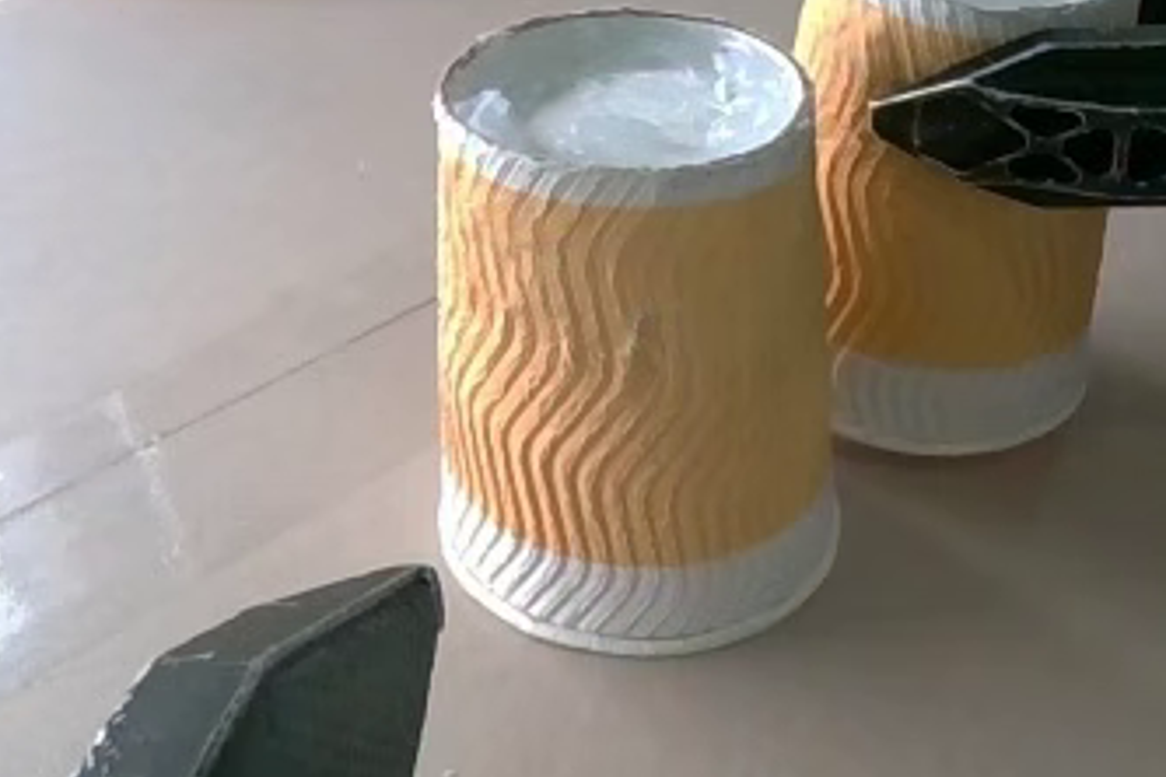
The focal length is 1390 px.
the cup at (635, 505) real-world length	4.2 inches
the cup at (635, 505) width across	2.4 inches
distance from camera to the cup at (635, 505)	8.8 inches
